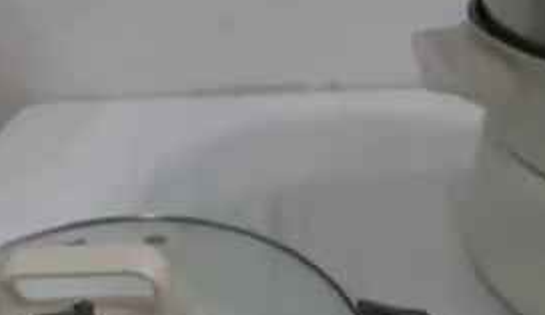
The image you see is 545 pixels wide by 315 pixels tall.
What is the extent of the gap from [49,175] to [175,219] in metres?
0.144

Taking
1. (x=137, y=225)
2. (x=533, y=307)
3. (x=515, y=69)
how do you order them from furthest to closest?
1. (x=137, y=225)
2. (x=533, y=307)
3. (x=515, y=69)

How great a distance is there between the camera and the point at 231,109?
0.653m

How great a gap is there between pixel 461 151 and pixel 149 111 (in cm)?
29.7

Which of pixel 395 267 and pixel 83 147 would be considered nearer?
pixel 395 267

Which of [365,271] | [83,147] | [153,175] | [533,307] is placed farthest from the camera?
[83,147]

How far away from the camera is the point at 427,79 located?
0.339 meters

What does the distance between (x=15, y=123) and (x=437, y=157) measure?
1.332 ft

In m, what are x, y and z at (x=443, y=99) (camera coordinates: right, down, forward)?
(0.160, -0.055, 0.648)

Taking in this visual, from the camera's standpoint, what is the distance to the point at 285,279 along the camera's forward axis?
393 millimetres

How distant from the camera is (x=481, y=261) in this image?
15.07 inches

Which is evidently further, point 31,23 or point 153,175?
point 31,23

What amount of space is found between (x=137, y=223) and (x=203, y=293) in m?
0.095

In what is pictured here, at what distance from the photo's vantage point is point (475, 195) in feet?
1.278

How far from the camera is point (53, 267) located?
0.296 meters

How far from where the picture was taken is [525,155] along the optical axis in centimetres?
32.4

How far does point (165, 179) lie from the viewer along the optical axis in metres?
0.522

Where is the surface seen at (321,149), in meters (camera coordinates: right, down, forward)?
(0.039, -0.007, 0.563)

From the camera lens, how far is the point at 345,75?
0.682 metres

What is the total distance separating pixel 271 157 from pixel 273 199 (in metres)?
0.070

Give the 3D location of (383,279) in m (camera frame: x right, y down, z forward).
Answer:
(0.064, 0.072, 0.399)

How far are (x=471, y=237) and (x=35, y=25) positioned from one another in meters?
0.484
